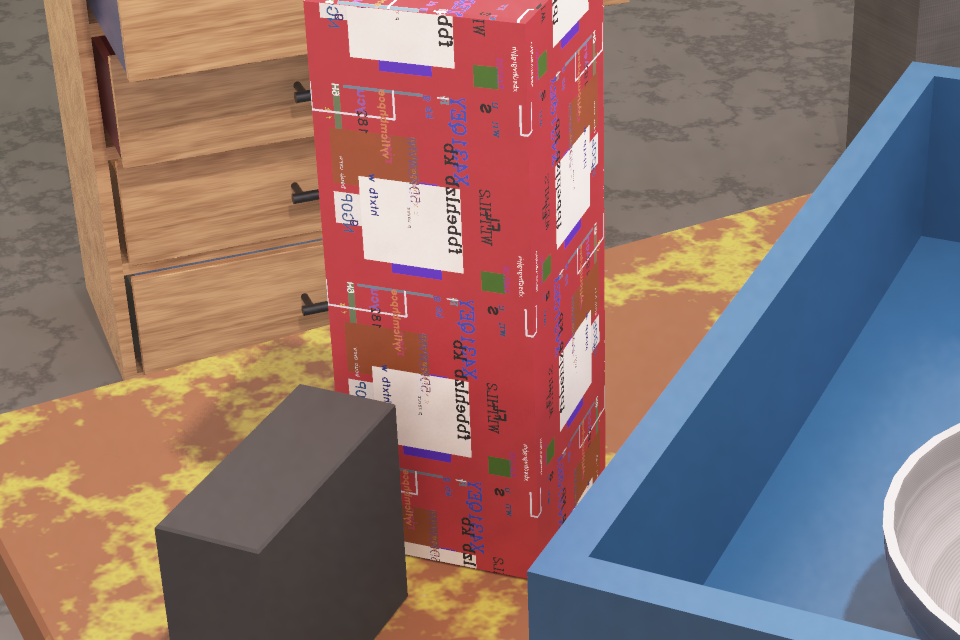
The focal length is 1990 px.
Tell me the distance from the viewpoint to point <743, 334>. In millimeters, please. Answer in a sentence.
I'd estimate 626 mm.

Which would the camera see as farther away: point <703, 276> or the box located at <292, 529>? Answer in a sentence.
The more distant is point <703, 276>.

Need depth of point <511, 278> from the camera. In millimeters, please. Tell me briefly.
589 mm from the camera.

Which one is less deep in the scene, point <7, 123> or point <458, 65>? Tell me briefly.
Point <458, 65>, by the look of it.

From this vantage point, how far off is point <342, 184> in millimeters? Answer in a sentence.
I'd say 595 mm.

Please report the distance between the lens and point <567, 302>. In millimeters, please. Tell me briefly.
Depth: 625 mm.

